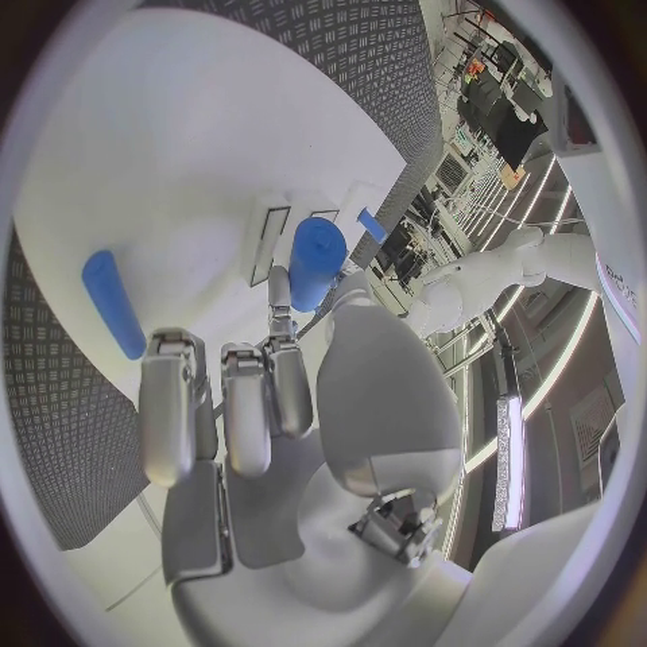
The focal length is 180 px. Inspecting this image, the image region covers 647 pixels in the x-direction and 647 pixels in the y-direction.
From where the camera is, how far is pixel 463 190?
160.8 cm

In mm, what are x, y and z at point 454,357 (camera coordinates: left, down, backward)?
(-1734, 356, -1884)

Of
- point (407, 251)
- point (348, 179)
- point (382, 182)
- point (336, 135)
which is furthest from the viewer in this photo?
point (407, 251)

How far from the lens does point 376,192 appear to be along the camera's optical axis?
21.5cm

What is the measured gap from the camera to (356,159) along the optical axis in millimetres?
135

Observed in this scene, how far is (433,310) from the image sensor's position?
308mm

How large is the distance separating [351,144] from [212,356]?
0.663 ft

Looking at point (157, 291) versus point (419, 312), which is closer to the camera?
point (157, 291)

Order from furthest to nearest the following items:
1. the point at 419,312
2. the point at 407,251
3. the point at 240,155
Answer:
the point at 407,251
the point at 419,312
the point at 240,155

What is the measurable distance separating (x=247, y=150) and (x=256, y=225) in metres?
0.036

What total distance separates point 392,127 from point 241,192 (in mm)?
171

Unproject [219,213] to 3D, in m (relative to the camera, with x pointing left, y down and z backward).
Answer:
(0.050, -0.045, -0.079)

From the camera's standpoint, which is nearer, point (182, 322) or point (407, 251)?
point (182, 322)

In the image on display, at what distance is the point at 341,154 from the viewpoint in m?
0.117

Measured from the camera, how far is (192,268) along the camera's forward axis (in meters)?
0.087

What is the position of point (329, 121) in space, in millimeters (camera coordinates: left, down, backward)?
(-8, -101, -87)

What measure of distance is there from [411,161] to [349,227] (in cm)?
17.6

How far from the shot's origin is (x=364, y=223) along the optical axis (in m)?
0.214

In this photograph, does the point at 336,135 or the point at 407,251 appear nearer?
the point at 336,135

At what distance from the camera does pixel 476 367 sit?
69.48 inches

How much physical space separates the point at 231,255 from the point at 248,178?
0.042 meters

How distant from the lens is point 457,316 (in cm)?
29.4
